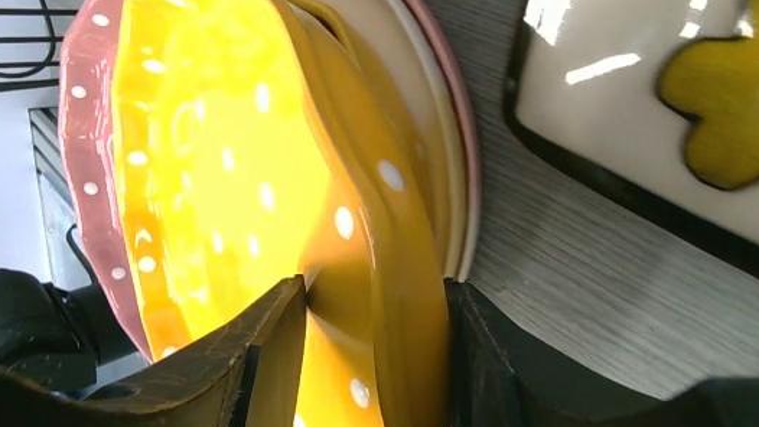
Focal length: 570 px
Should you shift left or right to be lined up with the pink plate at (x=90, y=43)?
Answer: Left
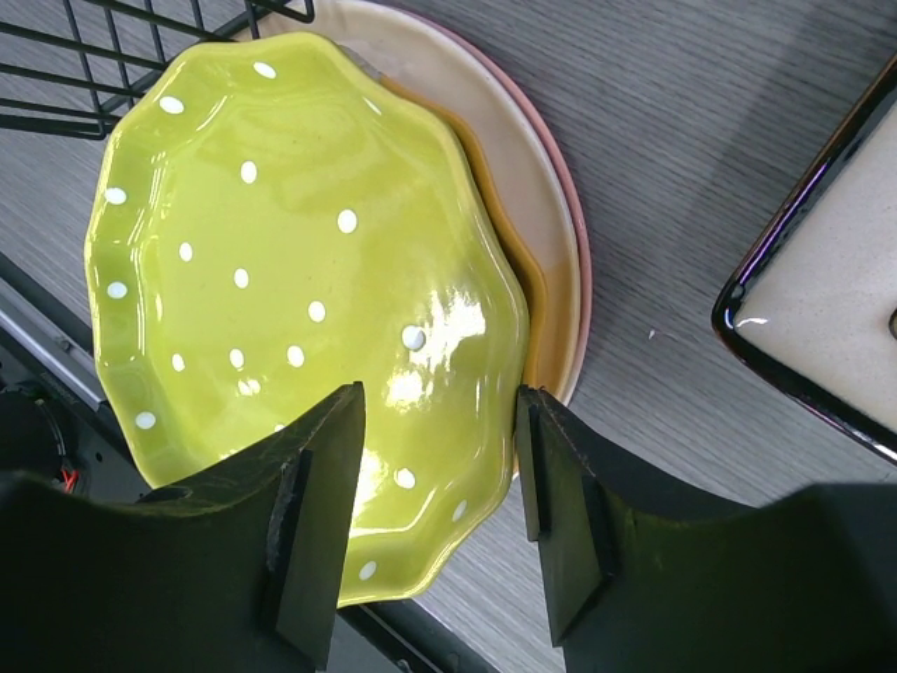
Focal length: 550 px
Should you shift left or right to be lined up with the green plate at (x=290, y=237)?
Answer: Left
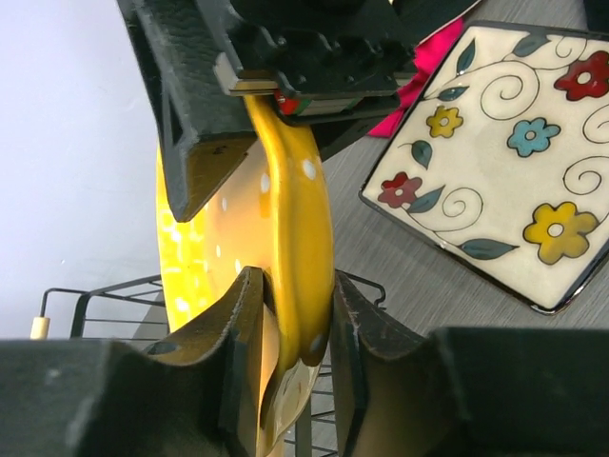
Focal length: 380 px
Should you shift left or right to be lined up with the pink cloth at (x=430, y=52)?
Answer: Right
